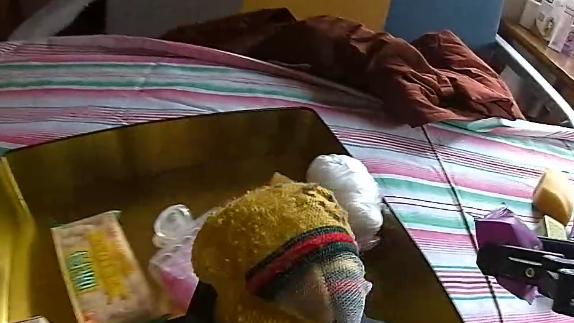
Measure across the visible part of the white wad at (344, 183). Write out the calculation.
Actual span ≈ 6.6 cm
Edge pixels: (322, 155), (380, 229)
Span in pixels = √((380 - 322)² + (229 - 155)²) = 94 px
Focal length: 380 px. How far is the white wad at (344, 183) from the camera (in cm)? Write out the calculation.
Depth = focal length × actual span / span in pixels = 380 × 6.6 / 94 = 26.7 cm
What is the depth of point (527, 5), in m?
1.100
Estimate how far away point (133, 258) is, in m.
0.237
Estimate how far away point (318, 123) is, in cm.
32.0
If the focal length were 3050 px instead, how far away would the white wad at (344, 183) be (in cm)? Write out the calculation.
Depth = focal length × actual span / span in pixels = 3050 × 6.6 / 94 = 214.1 cm
